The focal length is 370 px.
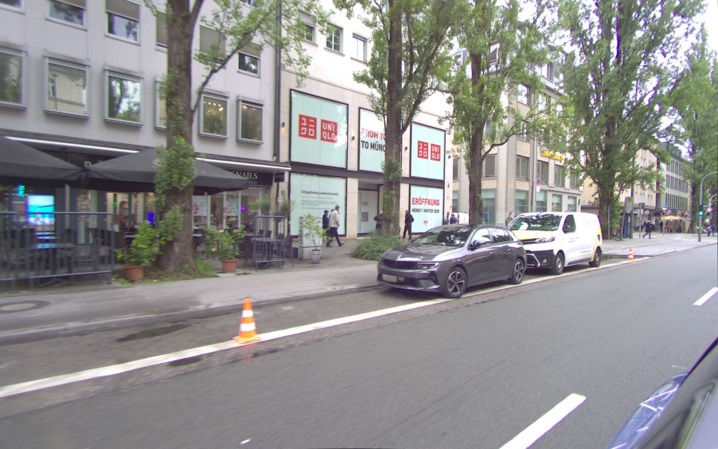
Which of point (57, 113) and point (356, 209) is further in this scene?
point (356, 209)

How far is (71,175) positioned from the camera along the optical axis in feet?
27.2

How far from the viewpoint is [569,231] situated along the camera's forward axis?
442 inches

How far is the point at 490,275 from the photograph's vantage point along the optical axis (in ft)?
26.8

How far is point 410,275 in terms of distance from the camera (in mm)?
7212

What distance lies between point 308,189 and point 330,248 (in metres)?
5.16

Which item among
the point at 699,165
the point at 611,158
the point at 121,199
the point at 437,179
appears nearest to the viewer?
the point at 121,199

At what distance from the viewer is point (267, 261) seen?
33.6 feet

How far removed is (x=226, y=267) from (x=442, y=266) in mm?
5441

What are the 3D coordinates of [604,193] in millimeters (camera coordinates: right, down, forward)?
(20245, -2060, 29997)

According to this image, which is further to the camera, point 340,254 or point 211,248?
point 340,254

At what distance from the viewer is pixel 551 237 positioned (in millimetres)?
10832

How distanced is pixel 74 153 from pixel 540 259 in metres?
15.8

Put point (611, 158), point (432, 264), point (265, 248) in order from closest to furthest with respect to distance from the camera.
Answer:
1. point (432, 264)
2. point (265, 248)
3. point (611, 158)

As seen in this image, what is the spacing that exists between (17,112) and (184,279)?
978cm

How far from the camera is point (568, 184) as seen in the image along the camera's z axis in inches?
1641

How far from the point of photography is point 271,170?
58.7 feet

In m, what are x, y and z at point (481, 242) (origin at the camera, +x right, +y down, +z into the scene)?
(2.86, 0.48, 8.32)

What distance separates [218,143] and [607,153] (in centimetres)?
2916

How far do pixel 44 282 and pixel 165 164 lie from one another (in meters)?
3.29

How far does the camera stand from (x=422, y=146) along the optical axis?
25584 mm

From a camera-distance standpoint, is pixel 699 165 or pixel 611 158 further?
pixel 699 165

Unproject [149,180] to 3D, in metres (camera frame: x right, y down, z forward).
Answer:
(-5.11, -0.95, 9.26)
